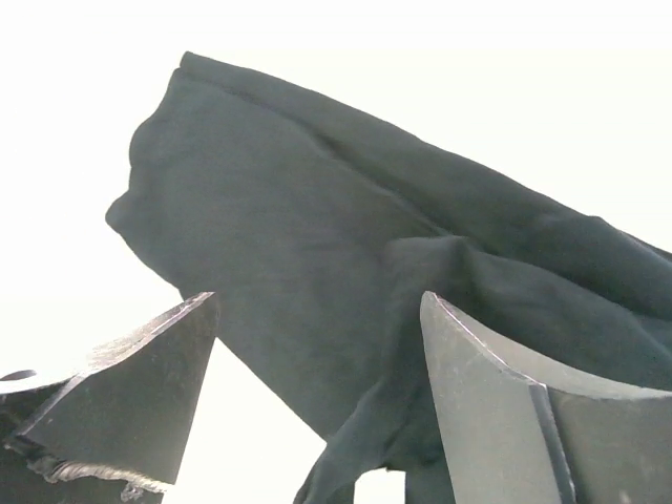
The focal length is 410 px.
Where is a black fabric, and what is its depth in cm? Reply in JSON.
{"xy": [276, 198], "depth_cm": 29.9}
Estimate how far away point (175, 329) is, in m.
0.11
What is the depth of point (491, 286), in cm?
18.6
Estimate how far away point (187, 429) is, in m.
0.12
